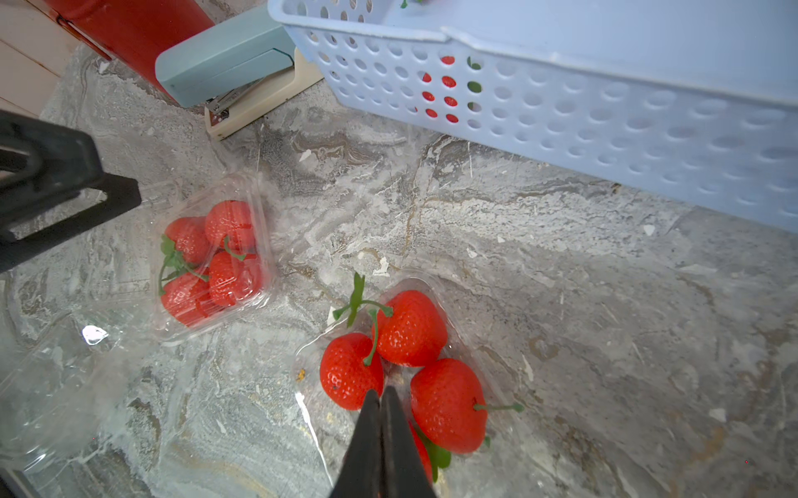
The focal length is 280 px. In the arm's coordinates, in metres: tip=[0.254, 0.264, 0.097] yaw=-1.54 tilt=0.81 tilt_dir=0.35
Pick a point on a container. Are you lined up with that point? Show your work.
Container: pixel (649, 97)
Spot straight below the gripper: (384, 404)
Gap right in the picture ≈ 0.104 m
Gap up in the picture ≈ 0.106 m
Picture right, in the arm's axes = (cos(yaw), sin(yaw)) = (cos(-1.54), sin(-1.54)) = (0.031, -1.000)
Picture up, in the arm's axes = (-sin(yaw), cos(yaw)) = (1.000, 0.031)
Move = gap right · picture right + gap up · picture up = 0.104 · (0.031, -1.000) + 0.106 · (1.000, 0.031) = (0.109, -0.101) m
Target = tip + move = (0.254, 0.264) + (0.109, -0.101) = (0.363, 0.163) m
Distance to move = √(0.109² + (-0.101)²) = 0.149 m
Lined up (within 0.02 m)? 0.149 ≥ 0.02, so no
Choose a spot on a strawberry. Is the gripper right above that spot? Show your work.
Strawberry: pixel (414, 336)
Spot straight below the gripper: (384, 404)
Gap right in the picture ≈ 0.000 m
Gap up in the picture ≈ 0.021 m
Picture right, in the arm's axes = (cos(yaw), sin(yaw)) = (cos(-1.54), sin(-1.54)) = (0.031, -1.000)
Picture up, in the arm's axes = (-sin(yaw), cos(yaw)) = (1.000, 0.031)
Move = gap right · picture right + gap up · picture up = 0.000 · (0.031, -1.000) + 0.021 · (1.000, 0.031) = (0.021, 0.001) m
Target = tip + move = (0.254, 0.264) + (0.021, 0.001) = (0.275, 0.265) m
Distance to move = √(0.021² + 0.001²) = 0.021 m
Lined up (within 0.02 m)? 0.021 ≥ 0.02, so no
